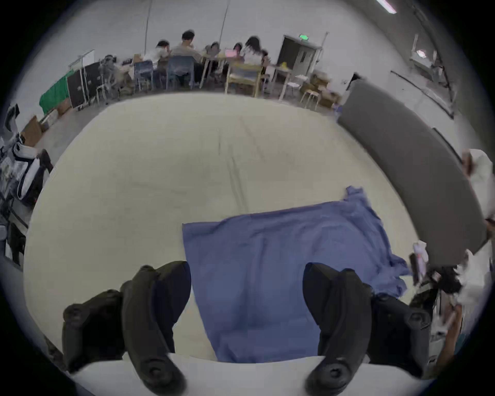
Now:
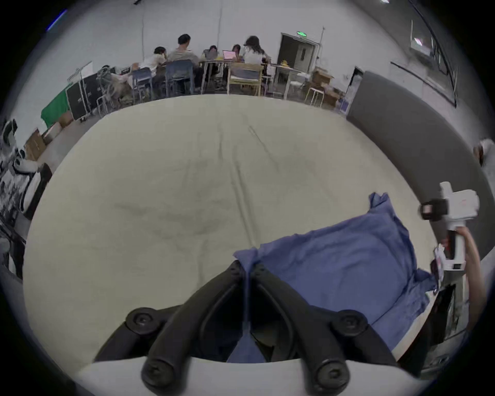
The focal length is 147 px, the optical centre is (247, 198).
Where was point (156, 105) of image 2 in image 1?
[156, 97]
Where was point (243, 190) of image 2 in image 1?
[235, 174]
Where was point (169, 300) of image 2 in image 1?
[171, 256]
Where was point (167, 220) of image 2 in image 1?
[172, 193]
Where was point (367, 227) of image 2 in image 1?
[339, 211]
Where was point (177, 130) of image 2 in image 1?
[180, 123]
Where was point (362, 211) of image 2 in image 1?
[336, 199]
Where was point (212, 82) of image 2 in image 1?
[212, 78]
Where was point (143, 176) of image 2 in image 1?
[151, 159]
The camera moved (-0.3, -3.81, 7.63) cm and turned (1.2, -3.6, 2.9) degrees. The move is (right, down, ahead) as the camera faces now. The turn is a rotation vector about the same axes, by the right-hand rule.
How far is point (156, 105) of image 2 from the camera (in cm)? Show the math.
Match in image 1: (156, 97)
Lens distortion: too large to triangulate
Estimated depth: about 67.2 cm
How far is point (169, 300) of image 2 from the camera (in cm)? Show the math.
Match in image 1: (171, 256)
Lens distortion: too large to triangulate
Estimated depth: about 17.1 cm
